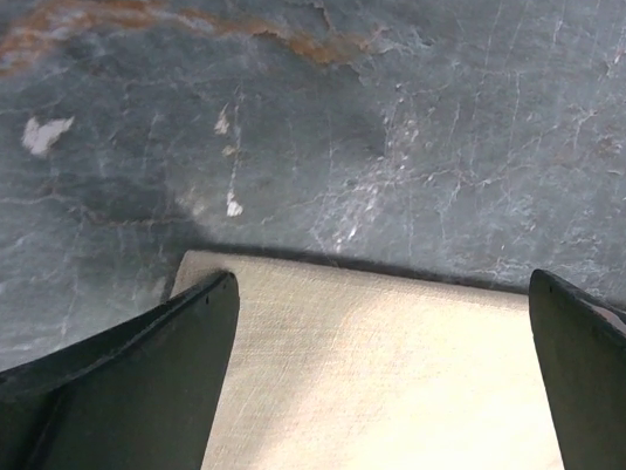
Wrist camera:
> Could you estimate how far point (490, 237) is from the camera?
Around 0.196 m.
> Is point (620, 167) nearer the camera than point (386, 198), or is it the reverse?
Point (386, 198).
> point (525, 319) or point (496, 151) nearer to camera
Point (496, 151).
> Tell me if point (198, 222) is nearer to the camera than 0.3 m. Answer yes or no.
Yes.
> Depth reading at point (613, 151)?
Around 0.196 m.
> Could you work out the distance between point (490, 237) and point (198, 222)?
Around 0.115 m.
